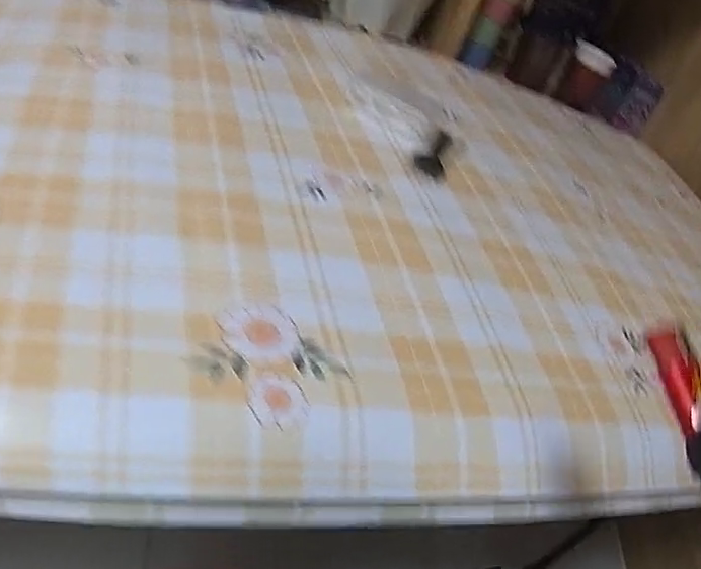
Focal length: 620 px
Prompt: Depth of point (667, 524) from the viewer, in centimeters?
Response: 87.6 centimeters

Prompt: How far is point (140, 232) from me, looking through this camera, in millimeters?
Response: 316 millimeters

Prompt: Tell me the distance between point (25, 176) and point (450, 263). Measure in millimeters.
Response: 264 millimeters

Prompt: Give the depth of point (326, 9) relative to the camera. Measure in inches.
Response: 33.8 inches

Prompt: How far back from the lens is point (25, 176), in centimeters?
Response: 31.9 centimeters

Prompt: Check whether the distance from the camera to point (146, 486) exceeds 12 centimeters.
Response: Yes

